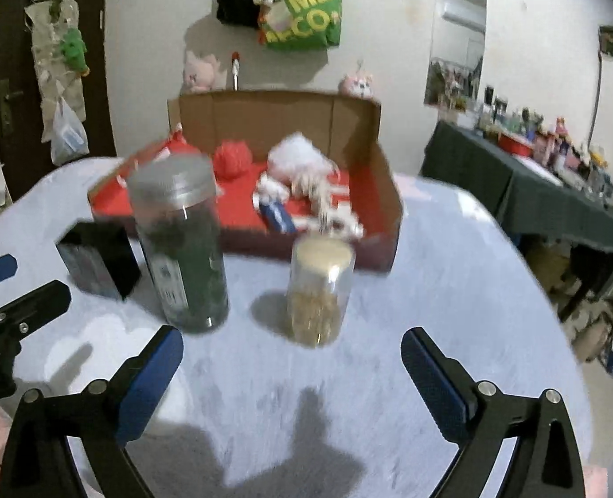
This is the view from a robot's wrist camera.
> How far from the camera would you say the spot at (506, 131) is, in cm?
86.3 centimeters
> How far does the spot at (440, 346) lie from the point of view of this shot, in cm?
20.3 centimeters
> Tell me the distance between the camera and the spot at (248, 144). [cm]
46.0 centimeters
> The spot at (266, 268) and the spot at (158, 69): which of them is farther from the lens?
the spot at (158, 69)
